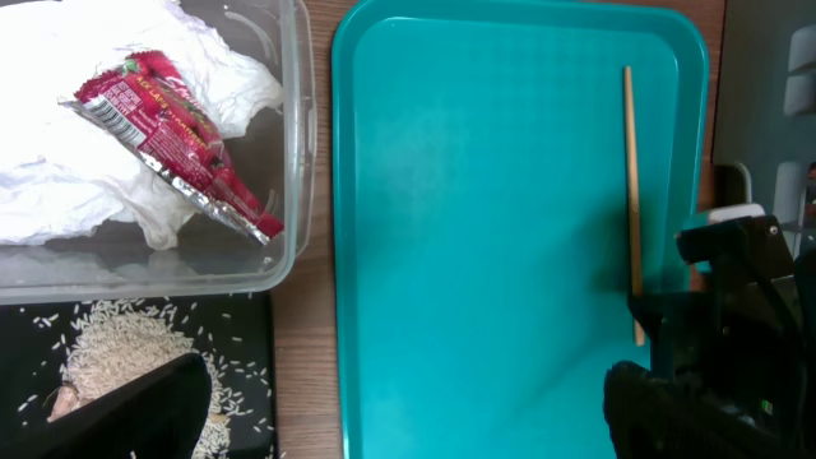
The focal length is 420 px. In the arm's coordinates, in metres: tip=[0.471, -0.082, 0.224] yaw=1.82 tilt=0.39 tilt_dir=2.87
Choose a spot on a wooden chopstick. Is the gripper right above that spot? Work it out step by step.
Wooden chopstick: at (627, 70)
Going straight down, the gripper lands at: (348, 240)
Offset right in the image ≈ 0.225 m
Offset up in the image ≈ 0.136 m
Image right, in the arm's axes = (cos(yaw), sin(yaw)) = (cos(1.82), sin(1.82)) = (-0.247, 0.969)
Image up, in the arm's axes = (-sin(yaw), cos(yaw)) = (-0.969, -0.247)
Move = offset right × image right + offset up × image up = 0.225 × (-0.247, 0.969) + 0.136 × (-0.969, -0.247) = (-0.187, 0.184) m
New position = tip + move = (0.471, -0.082) + (-0.187, 0.184) = (0.284, 0.102) m
Distance to move = √((-0.187)² + 0.184²) = 0.262 m
Lined up (within 0.02 m)? 0.262 ≥ 0.02, so no
